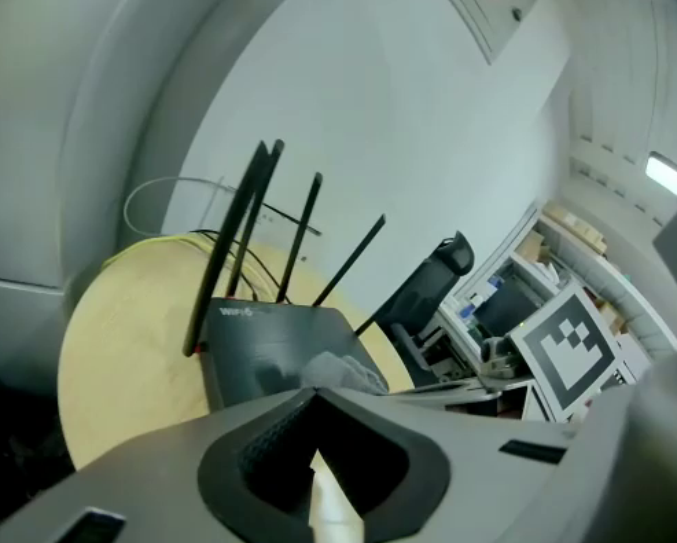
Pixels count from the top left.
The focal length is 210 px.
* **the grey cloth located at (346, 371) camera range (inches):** 7.1
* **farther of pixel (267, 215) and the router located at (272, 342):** pixel (267, 215)
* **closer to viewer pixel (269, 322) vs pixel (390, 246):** pixel (269, 322)
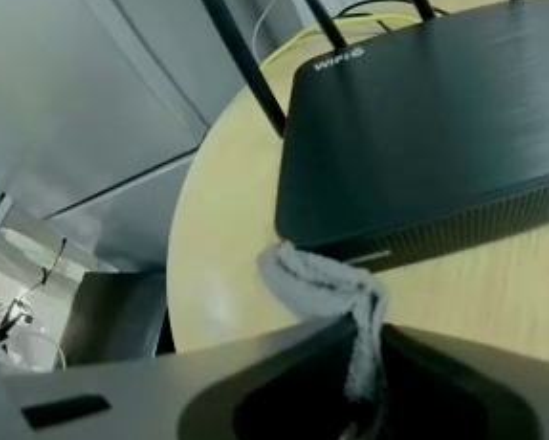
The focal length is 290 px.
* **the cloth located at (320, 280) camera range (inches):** 5.1
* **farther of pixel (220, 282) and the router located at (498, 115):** pixel (220, 282)
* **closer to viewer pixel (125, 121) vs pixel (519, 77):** pixel (519, 77)
